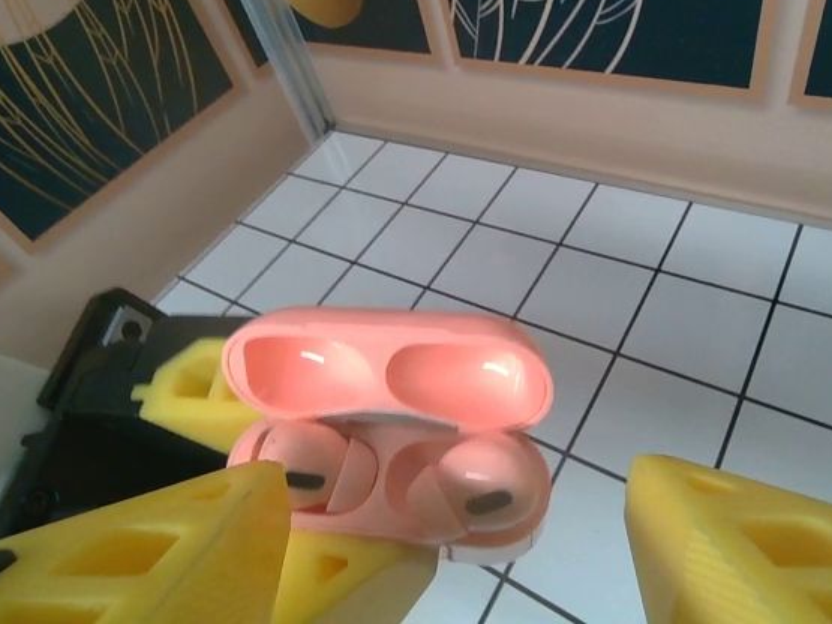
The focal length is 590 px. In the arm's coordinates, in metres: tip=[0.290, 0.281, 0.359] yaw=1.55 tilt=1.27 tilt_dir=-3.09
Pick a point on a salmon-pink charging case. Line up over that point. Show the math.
Salmon-pink charging case: at (462, 485)
Where the gripper would land: (457, 491)
Gap right in the picture ≈ 0.000 m
Gap up in the picture ≈ 0.001 m
Picture right, in the arm's axes = (cos(yaw), sin(yaw)) = (cos(1.55), sin(1.55)) = (0.021, 1.000)
Picture up, in the arm's axes = (-sin(yaw), cos(yaw)) = (-1.000, 0.021)
Move = gap right * picture right + gap up * picture up = 0.000 * (0.021, 1.000) + 0.001 * (-1.000, 0.021) = (-0.001, 0.000) m
New position = tip + move = (0.290, 0.281) + (-0.001, 0.000) = (0.289, 0.281) m
Distance to move = sqrt((-0.001)^2 + 0.000^2) = 0.001 m
Lined up before the move (within 0.02 m)? 0.001 < 0.02, so yes
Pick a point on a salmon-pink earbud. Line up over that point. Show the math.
Salmon-pink earbud: at (332, 470)
Where the gripper would land: (457, 491)
Gap right in the picture ≈ -0.023 m
Gap up in the picture ≈ 0.008 m
Picture right, in the arm's axes = (cos(yaw), sin(yaw)) = (cos(1.55), sin(1.55)) = (0.021, 1.000)
Picture up, in the arm's axes = (-sin(yaw), cos(yaw)) = (-1.000, 0.021)
Move = gap right * picture right + gap up * picture up = -0.023 * (0.021, 1.000) + 0.008 * (-1.000, 0.021) = (-0.008, -0.023) m
New position = tip + move = (0.290, 0.281) + (-0.008, -0.023) = (0.282, 0.258) m
Distance to move = sqrt((-0.008)^2 + (-0.023)^2) = 0.024 m
Lined up before the move (within 0.02 m)? 0.024 >= 0.02, so no
